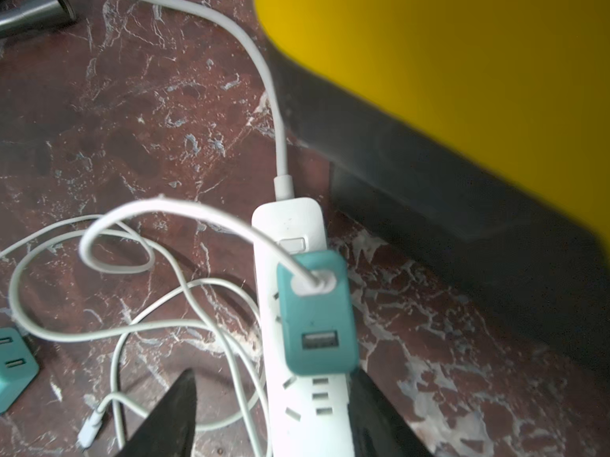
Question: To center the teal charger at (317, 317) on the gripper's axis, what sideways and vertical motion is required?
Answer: right 1.6 cm, up 2.1 cm

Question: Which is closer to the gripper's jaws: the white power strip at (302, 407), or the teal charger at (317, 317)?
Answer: teal charger

